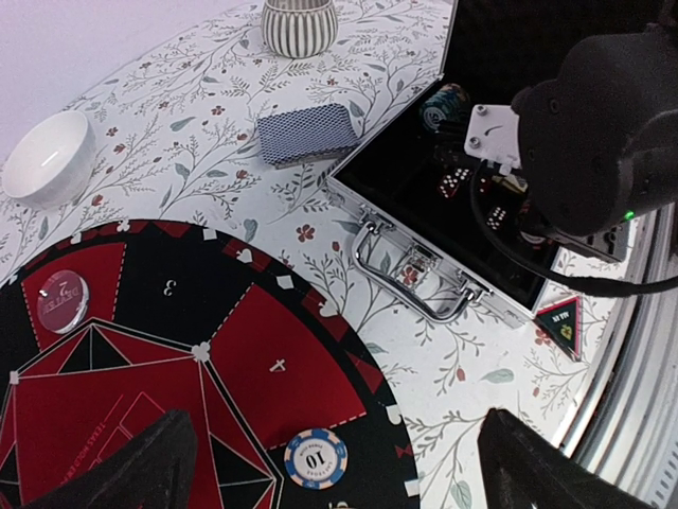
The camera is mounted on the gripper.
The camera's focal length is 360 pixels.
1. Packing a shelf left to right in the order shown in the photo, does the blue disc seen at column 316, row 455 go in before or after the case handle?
before
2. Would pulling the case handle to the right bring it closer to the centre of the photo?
no
